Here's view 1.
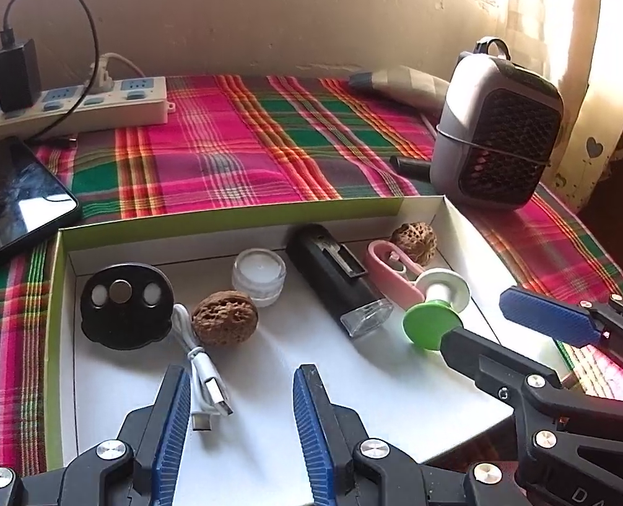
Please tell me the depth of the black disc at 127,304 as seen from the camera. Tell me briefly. Maybe 15.8 cm.
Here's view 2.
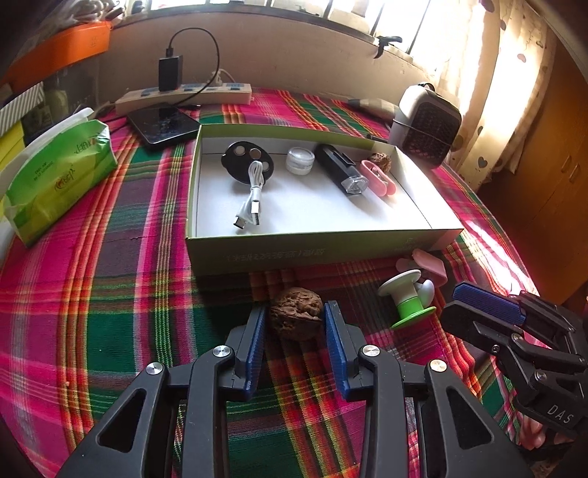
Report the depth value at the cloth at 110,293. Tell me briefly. Close to 10.8 cm.
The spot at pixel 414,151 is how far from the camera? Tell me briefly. It's 30.1 cm away.
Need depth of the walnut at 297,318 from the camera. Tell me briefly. Approximately 11.0 cm.
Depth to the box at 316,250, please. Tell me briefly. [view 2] Roughly 13.8 cm from the viewpoint.
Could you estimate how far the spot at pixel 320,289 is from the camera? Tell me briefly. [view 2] Somewhere near 14.7 cm.
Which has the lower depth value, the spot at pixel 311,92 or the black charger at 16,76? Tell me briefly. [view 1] That would be the black charger at 16,76.
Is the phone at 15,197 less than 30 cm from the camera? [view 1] Yes.
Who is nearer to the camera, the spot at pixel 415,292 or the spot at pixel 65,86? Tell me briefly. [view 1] The nearer one is the spot at pixel 415,292.
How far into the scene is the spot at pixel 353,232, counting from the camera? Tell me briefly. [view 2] Somewhere near 13.3 cm.
